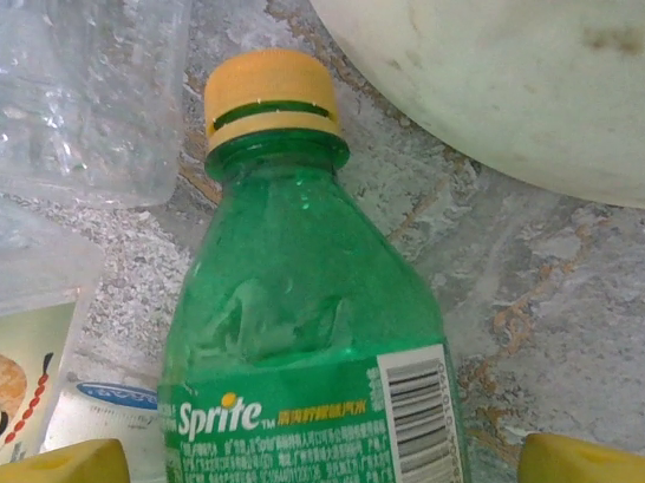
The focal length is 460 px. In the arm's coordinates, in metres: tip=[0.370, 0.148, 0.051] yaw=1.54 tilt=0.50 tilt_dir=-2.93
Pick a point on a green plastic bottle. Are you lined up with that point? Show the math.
Green plastic bottle: at (308, 408)
Spot straight below the gripper: (324, 458)
Offset right in the image ≈ 0.002 m
Offset up in the image ≈ 0.016 m
Image right, in the arm's axes = (cos(yaw), sin(yaw)) = (cos(1.54), sin(1.54)) = (0.031, 1.000)
Image up, in the arm's axes = (-sin(yaw), cos(yaw)) = (-1.000, 0.031)
Move = offset right × image right + offset up × image up = 0.002 × (0.031, 1.000) + 0.016 × (-1.000, 0.031) = (-0.016, 0.002) m
Goal = tip + move = (0.370, 0.148) + (-0.016, 0.002) = (0.354, 0.150) m
Distance to move = √((-0.016)² + 0.002²) = 0.016 m
Lined up (within 0.02 m)? 0.016 < 0.02, so yes
